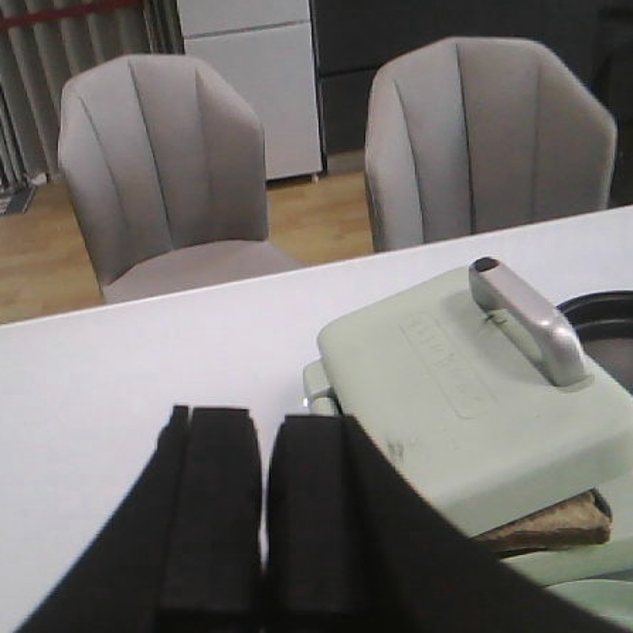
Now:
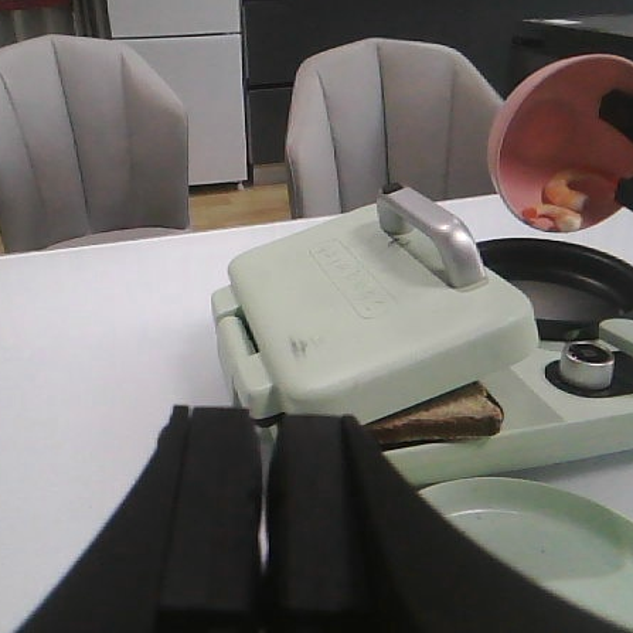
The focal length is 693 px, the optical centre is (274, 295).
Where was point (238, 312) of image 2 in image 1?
[330, 392]
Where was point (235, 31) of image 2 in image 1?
[305, 19]
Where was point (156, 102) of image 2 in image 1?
[231, 117]
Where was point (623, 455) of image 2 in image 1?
out of view
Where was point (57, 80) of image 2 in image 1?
[135, 101]
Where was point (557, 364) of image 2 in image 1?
out of view
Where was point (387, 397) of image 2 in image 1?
[490, 511]
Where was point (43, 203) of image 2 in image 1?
[128, 222]
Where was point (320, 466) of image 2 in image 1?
on the gripper
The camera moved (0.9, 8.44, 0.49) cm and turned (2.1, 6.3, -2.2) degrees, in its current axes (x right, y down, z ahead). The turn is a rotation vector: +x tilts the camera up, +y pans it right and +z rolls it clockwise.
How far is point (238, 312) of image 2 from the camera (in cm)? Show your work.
Match in image 1: (330, 392)
Lens distortion: small
Corrected for the turn = (330, 392) rotated by (-2.1, -6.3, 2.2) degrees = (250, 418)
Disparity in y = 418 - 312 = 106 px
Pixels from centre = 418 - 295 = 123 px
Depth = (focal length * move down - pixels from centre * move ahead) / disparity = (693 * 8.44 - 123 * 0.49) / 106 = (5848.92 - 60.27) / 106 = 5788.65 / 106 = 54.6 cm
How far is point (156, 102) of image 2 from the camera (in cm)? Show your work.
Match in image 1: (231, 117)
Lens distortion: small
Corrected for the turn = (231, 117) rotated by (-2.1, -6.3, 2.2) degrees = (161, 139)
Disparity in y = 139 - 102 = 37 px
Pixels from centre = 139 - 295 = -156 px
Depth = (focal length * move down - pixels from centre * move ahead) / disparity = (693 * 8.44 - (-156) * 0.49) / 37 = (5848.92 - (-76.44)) / 37 = 5925.36 / 37 = 160.1 cm
